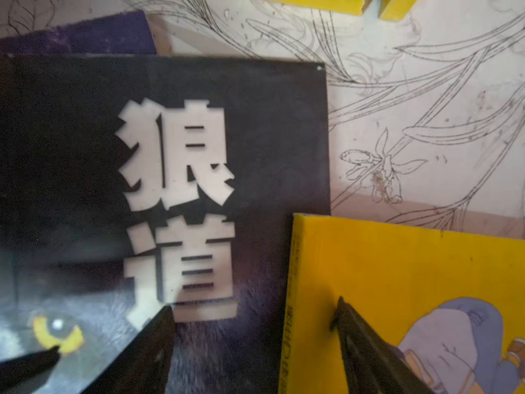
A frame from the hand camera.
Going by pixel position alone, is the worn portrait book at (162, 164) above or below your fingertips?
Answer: above
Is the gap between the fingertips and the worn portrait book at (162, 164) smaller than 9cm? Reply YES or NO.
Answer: YES
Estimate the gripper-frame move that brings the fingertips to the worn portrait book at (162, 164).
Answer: left: 3.9cm / up: 5.3cm / forward: 3.1cm
